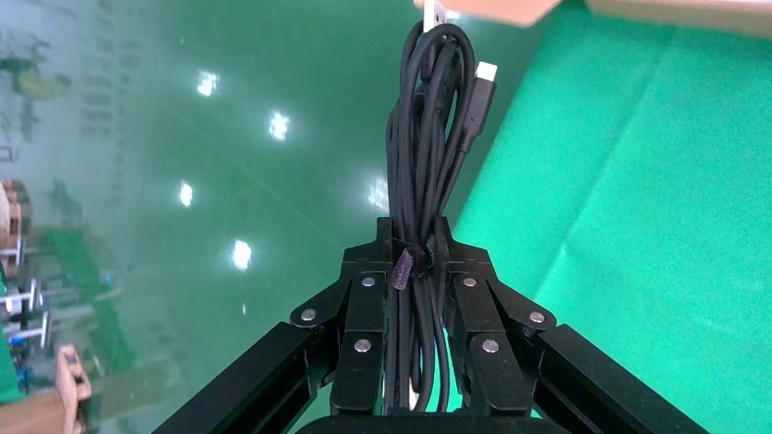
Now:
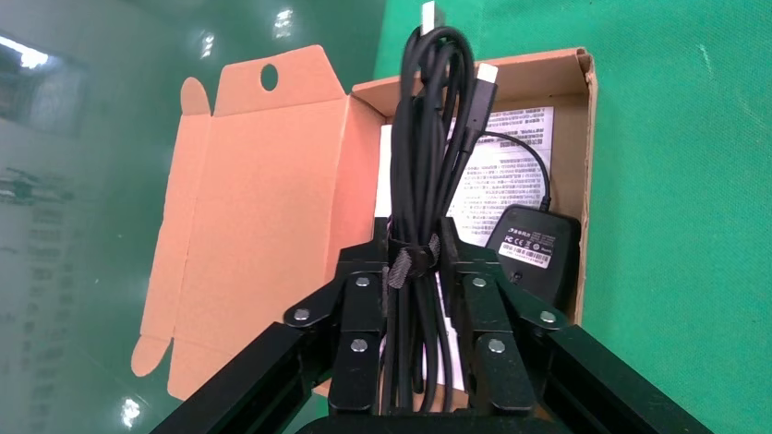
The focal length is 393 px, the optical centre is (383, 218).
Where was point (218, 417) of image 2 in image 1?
on the gripper
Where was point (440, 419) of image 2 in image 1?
on the gripper
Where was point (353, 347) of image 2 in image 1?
on the gripper
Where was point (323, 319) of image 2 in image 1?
on the gripper
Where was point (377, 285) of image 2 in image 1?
on the gripper
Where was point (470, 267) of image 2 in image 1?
on the gripper
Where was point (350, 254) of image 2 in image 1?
on the gripper
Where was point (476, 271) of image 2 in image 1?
on the gripper
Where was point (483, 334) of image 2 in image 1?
on the gripper
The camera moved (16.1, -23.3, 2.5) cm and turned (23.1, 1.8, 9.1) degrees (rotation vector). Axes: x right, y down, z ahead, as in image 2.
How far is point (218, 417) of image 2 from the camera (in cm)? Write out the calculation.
Same point in image 1: it moves with the camera, so can't triangulate
Depth ≈ 7.5 cm
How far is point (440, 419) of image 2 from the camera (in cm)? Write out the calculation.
Same point in image 1: it moves with the camera, so can't triangulate
Depth ≈ 7.0 cm
